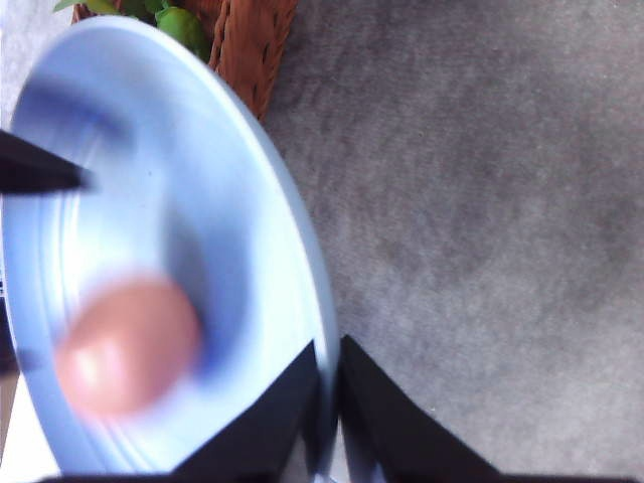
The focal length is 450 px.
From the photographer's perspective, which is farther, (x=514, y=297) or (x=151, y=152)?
(x=514, y=297)

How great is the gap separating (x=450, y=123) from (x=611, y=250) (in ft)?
0.28

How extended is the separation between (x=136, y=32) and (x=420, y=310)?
0.16 meters

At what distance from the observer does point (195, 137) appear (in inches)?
5.83

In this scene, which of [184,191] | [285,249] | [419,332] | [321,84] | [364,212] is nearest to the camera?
[285,249]

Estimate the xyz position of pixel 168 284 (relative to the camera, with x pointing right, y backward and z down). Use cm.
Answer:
(-6.3, -17.7, 1.7)

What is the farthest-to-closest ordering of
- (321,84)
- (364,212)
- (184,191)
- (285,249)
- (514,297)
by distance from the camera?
(321,84) > (364,212) > (514,297) > (184,191) > (285,249)

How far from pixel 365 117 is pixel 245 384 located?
152mm

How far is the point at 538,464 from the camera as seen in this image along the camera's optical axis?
180 mm

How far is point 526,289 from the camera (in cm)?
18.6

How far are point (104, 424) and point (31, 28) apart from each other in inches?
18.65

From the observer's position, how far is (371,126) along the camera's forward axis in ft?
0.78

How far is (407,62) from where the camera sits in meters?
0.23

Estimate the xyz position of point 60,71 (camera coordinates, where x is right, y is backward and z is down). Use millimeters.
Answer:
(-93, -158, -58)

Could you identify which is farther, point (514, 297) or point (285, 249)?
point (514, 297)

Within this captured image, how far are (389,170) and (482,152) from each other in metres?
0.05

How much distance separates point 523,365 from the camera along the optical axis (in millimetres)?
186

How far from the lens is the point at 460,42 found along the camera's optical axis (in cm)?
21.0

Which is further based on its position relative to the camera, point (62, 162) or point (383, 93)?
point (383, 93)

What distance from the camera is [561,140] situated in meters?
0.18

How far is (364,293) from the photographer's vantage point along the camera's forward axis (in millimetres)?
235

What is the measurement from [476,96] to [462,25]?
0.114 ft

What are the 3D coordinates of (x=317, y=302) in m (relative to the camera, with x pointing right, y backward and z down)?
(-0.003, -0.096, 0.013)
